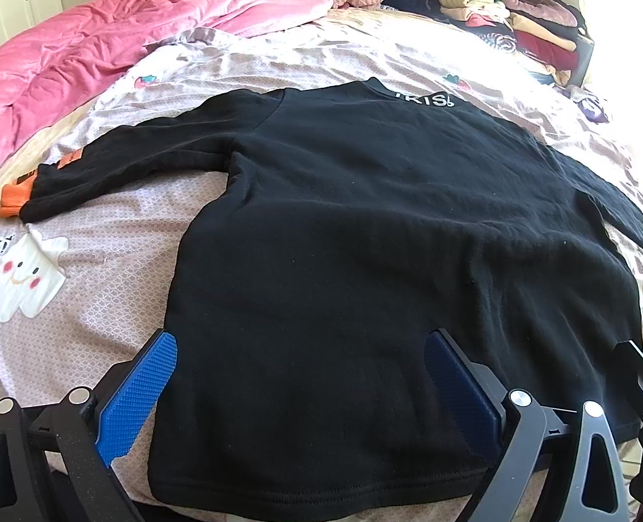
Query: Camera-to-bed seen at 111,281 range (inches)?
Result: 6.9
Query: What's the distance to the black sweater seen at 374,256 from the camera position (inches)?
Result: 7.6
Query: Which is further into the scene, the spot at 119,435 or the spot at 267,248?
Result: spot at 267,248
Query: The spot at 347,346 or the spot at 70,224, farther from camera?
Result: spot at 70,224
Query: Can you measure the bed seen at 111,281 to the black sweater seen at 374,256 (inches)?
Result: 7.1
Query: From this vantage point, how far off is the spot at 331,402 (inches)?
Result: 5.9
